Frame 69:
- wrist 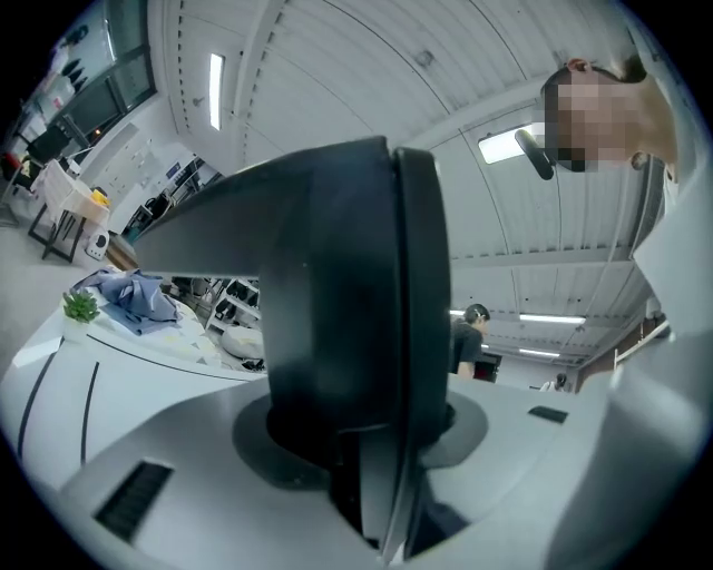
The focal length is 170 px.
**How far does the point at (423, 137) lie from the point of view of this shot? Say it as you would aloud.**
one hundred fourteen centimetres

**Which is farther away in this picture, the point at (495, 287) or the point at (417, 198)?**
the point at (495, 287)

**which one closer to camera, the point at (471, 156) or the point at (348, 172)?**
the point at (348, 172)

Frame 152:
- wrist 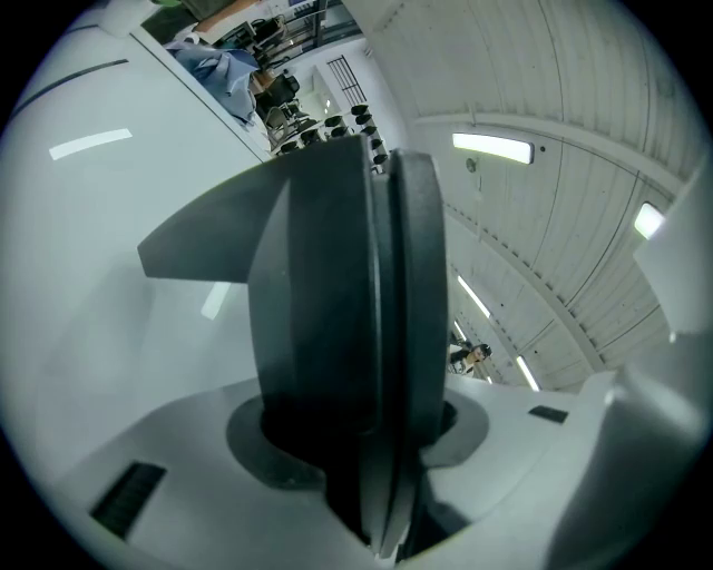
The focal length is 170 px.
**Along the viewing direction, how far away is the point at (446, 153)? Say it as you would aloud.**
two hundred thirty-five centimetres

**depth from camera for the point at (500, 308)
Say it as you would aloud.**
three hundred nine centimetres

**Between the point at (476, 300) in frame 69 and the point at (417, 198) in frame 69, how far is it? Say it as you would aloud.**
four hundred thirty-two centimetres

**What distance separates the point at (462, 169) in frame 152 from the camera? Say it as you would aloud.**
two hundred twenty-four centimetres

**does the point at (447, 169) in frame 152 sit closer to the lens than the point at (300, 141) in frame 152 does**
no

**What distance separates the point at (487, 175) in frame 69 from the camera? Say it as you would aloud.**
one hundred twenty-six centimetres

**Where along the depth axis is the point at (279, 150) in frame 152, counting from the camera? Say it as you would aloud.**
one hundred ninety-three centimetres

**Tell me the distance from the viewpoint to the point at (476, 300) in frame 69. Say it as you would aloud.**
three hundred forty-two centimetres

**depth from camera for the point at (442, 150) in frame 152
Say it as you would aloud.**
two hundred thirty-nine centimetres

